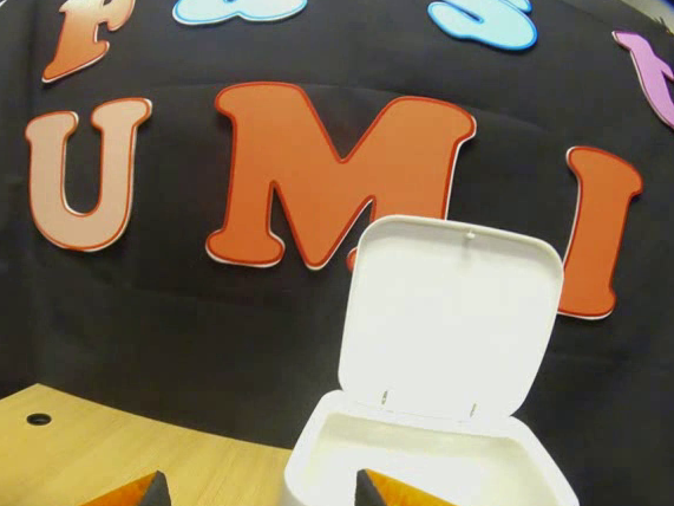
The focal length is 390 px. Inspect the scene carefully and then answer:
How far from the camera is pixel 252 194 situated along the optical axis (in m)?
0.491

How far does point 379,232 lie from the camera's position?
30.0 cm

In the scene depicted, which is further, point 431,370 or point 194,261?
point 194,261

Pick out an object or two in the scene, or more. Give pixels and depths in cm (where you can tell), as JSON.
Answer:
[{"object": "bin", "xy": [337, 503]}, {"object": "lid", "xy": [446, 318], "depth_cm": 30.1}]

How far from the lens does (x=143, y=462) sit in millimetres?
437

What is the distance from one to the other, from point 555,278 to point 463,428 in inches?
6.56

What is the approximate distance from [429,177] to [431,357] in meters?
0.269

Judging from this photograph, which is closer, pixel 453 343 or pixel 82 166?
pixel 453 343

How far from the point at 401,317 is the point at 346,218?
0.216 metres

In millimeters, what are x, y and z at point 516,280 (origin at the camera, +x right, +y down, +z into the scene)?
(149, 19, 288)

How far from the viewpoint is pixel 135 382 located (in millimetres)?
565

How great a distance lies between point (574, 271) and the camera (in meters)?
0.485

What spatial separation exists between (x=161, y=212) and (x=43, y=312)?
1.200 ft

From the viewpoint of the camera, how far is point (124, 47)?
18.74 inches

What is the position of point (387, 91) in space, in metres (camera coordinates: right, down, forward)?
(0.077, -0.244, 0.462)

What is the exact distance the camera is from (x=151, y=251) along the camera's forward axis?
1.711 ft

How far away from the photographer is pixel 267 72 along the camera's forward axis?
1.532 feet
